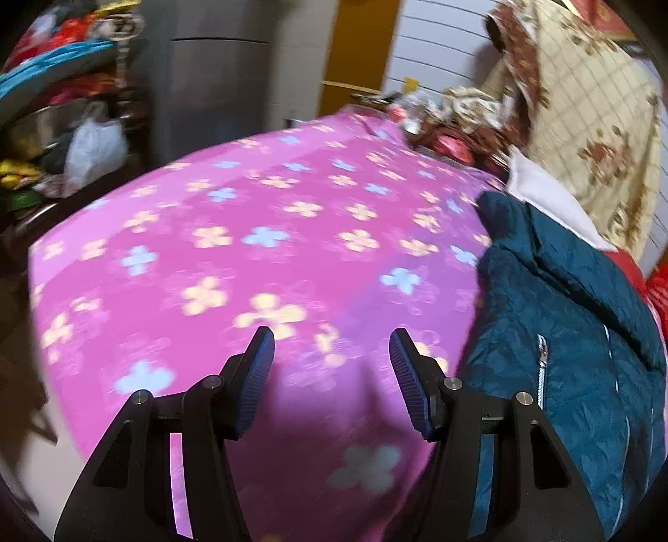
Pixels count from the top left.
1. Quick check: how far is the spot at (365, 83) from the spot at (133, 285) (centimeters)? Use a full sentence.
The actual distance between the spot at (365, 83) and the spot at (133, 285) is close to 127.2 cm.
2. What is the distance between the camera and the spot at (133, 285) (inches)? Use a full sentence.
In this image, the depth of the spot at (133, 285) is roughly 7.0 in.
